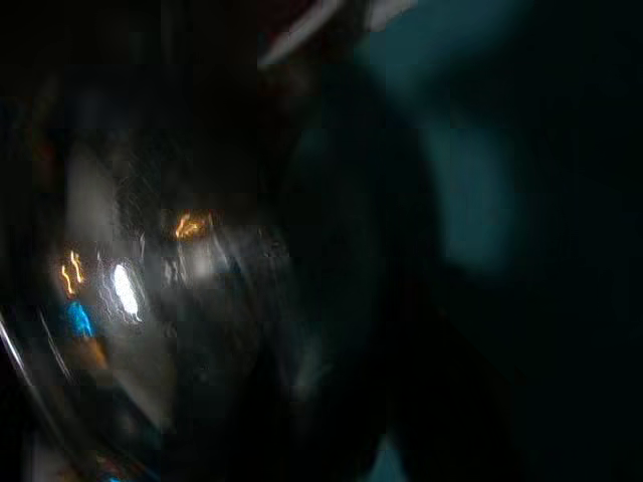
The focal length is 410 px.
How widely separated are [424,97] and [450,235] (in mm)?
36

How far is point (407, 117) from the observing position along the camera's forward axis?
106 mm

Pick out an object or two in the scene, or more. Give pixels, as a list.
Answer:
- steel bowl (130, 291)

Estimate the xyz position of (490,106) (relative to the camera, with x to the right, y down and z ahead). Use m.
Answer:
(0.041, -0.032, 0.097)

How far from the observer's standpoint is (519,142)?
0.308ft

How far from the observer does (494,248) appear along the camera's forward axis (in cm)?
9.5

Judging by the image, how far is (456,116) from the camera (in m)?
0.100

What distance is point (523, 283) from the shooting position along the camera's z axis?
9.1 centimetres

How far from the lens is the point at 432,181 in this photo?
0.104m

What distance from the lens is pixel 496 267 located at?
95mm

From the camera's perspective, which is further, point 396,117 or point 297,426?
point 396,117

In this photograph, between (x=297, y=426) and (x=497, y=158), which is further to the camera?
(x=497, y=158)

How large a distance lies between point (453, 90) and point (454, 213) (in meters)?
0.031

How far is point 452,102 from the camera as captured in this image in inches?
3.97

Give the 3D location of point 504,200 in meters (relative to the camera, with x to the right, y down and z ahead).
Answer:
(0.043, -0.009, 0.095)

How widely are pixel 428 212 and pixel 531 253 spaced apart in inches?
1.01
